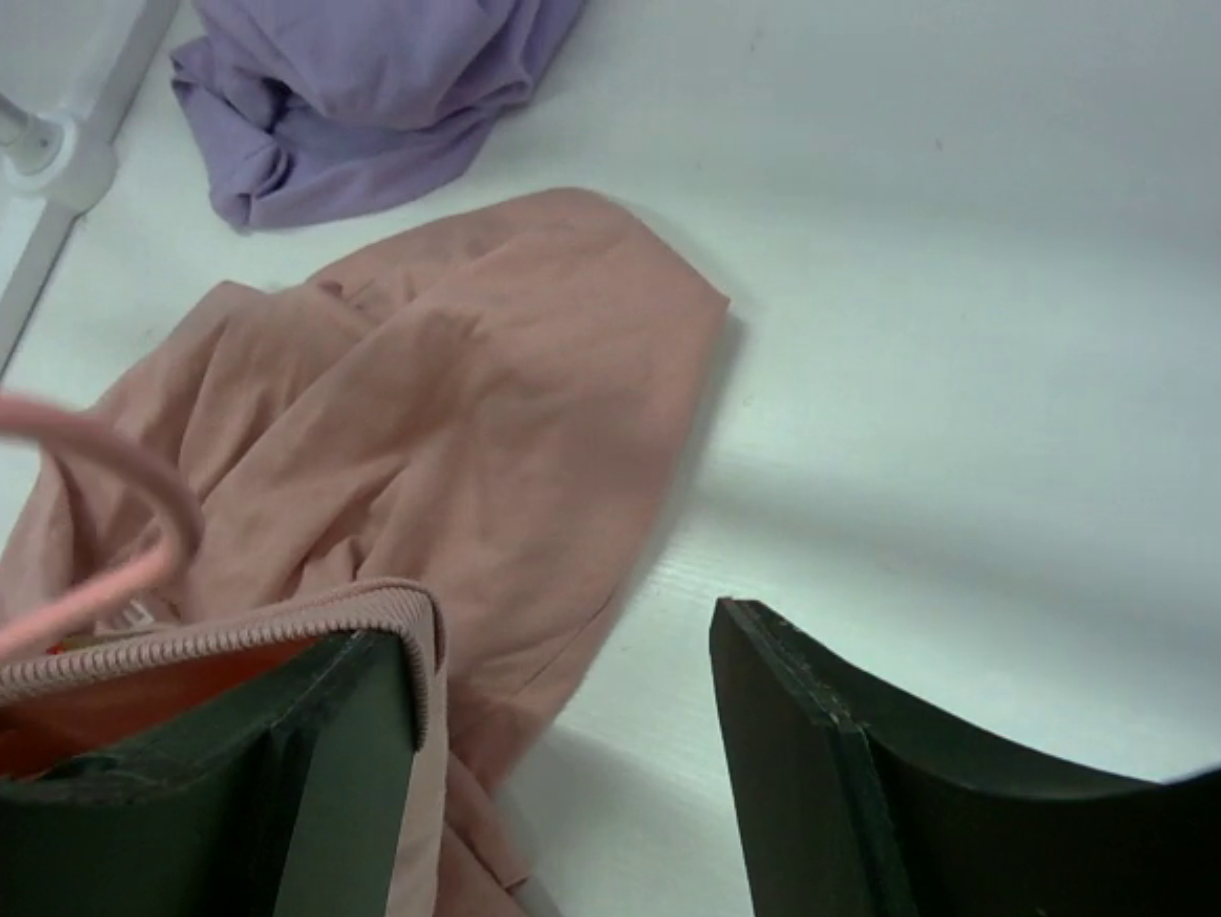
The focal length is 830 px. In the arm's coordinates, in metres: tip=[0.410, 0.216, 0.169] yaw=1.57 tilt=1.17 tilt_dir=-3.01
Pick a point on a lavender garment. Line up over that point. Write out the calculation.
Lavender garment: at (330, 110)
Where the gripper would land: (715, 687)
Offset right in the image ≈ -0.149 m
Offset up in the image ≈ 0.253 m
Image right, in the arm's axes = (cos(yaw), sin(yaw)) = (cos(1.57), sin(1.57)) = (0.001, 1.000)
Image up, in the arm's axes = (-sin(yaw), cos(yaw)) = (-1.000, 0.001)
Move = offset right × image right + offset up × image up = -0.149 × (0.001, 1.000) + 0.253 × (-1.000, 0.001) = (-0.253, -0.149) m
New position = tip + move = (0.410, 0.216) + (-0.253, -0.149) = (0.157, 0.067) m
Distance to move = √((-0.253)² + (-0.149)²) = 0.294 m
Already lined up (within 0.02 m)? 0.294 ≥ 0.02, so no
